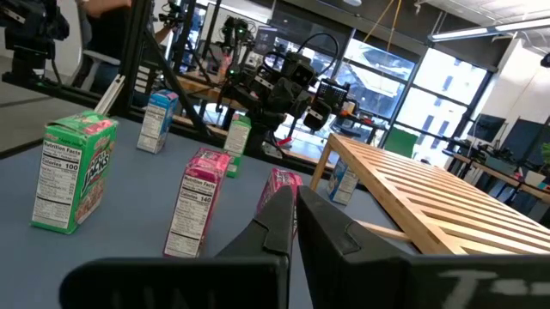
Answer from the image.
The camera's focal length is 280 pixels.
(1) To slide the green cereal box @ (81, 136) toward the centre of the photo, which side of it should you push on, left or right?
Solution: left
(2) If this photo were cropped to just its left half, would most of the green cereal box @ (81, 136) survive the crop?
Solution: yes
